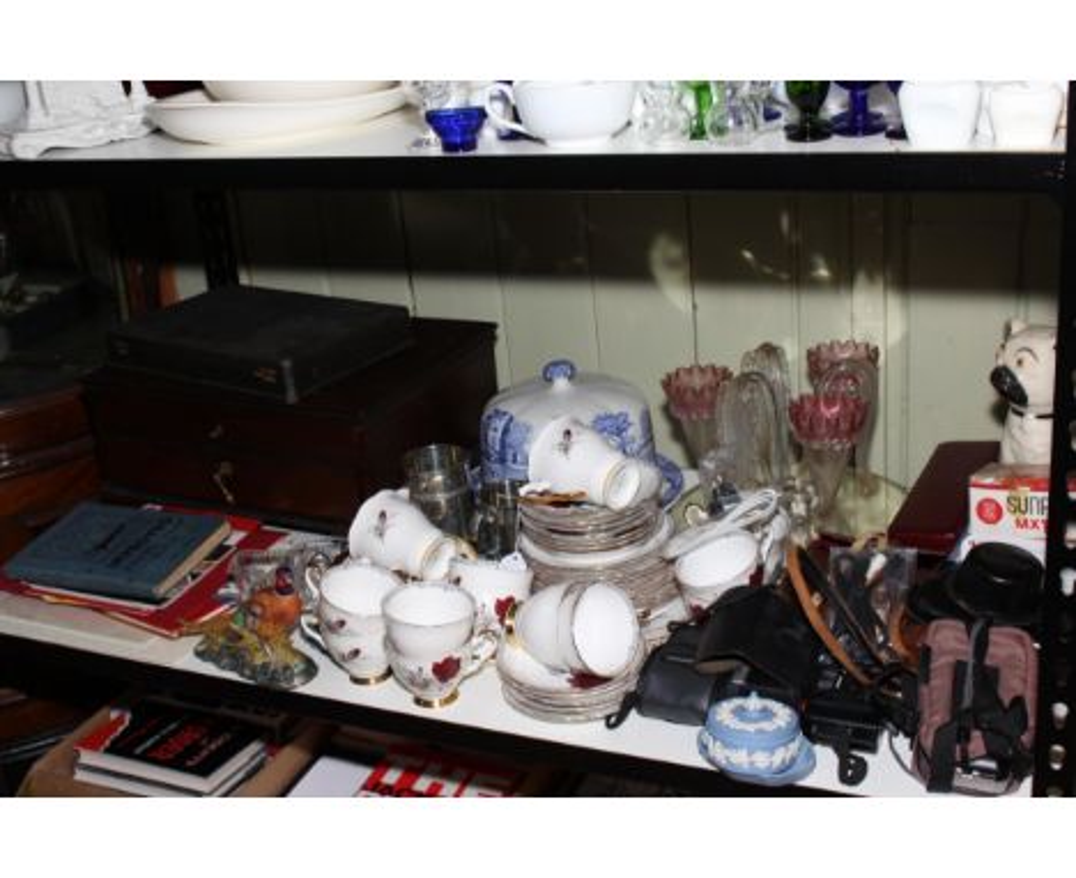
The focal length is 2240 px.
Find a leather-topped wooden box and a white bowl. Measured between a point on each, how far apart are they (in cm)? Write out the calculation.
Leather-topped wooden box: at (290, 440), depth ≈ 250.8 cm
White bowl: at (290, 90), depth ≈ 227.3 cm
Gap across the image ≈ 35.6 cm
Depth gap = 250.8 - 227.3 = 23.5 cm
Total distance = √(gap across the image² + depth gap²) = √(35.6² + 23.5²) = 42.7 cm
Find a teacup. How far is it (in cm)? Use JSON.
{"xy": [564, 109], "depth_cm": 207.4}
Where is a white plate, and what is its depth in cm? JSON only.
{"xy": [263, 116], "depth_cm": 226.9}
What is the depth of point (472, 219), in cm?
282.9
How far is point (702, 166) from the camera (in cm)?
201.5
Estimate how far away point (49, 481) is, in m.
2.739
